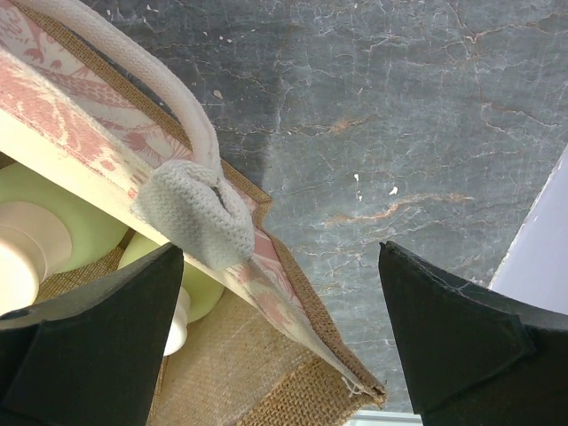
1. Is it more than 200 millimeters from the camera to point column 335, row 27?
Yes
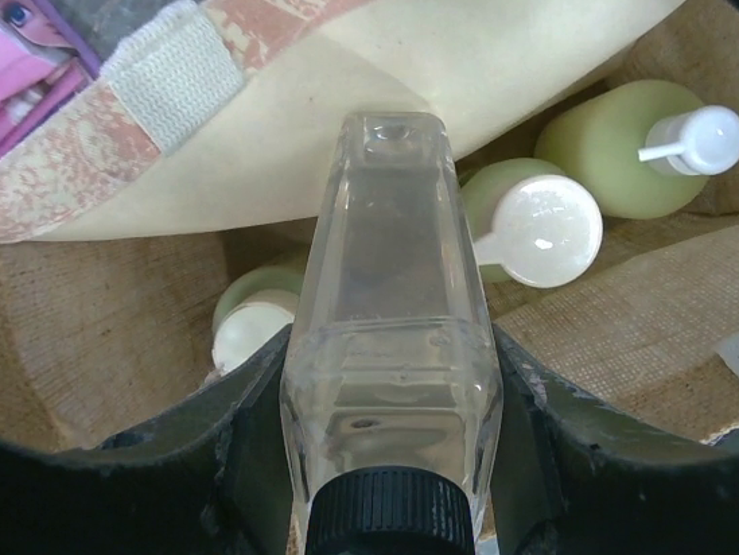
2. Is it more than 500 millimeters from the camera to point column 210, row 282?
No
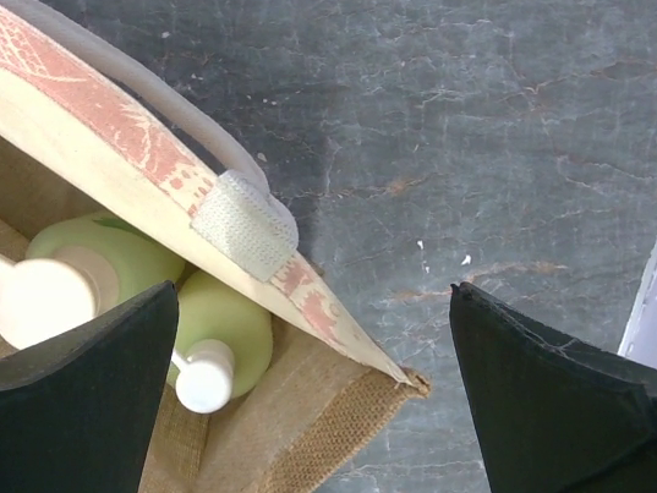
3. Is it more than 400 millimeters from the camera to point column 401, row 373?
No
